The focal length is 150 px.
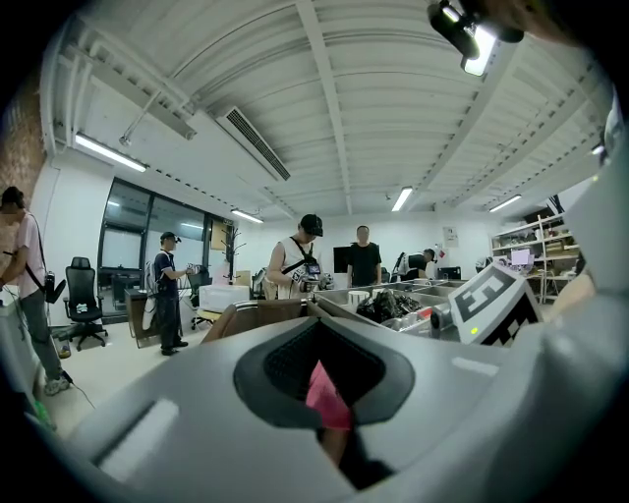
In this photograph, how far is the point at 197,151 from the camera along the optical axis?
1.741m

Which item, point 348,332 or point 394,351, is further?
point 348,332

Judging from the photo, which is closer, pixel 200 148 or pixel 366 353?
pixel 366 353

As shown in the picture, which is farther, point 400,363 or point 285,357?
point 285,357

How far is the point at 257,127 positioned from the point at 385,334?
259.5 cm

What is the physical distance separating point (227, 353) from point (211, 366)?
0.011 m

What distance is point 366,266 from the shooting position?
2190mm

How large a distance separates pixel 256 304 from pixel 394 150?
9.517 feet

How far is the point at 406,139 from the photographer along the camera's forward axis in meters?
1.849

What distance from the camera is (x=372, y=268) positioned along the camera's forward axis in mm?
2184

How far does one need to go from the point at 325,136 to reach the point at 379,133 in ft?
2.703

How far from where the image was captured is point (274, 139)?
202.2 cm

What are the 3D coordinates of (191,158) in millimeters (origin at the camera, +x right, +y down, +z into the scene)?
(-2071, -1430, 1840)

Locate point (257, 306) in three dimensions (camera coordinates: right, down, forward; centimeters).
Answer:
(-25.7, 28.2, 61.6)

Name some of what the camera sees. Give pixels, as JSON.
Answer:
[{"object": "cloth", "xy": [325, 398]}]

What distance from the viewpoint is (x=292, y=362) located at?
0.073 metres

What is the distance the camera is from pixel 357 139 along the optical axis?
196.2 cm

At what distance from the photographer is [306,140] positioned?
207.2cm
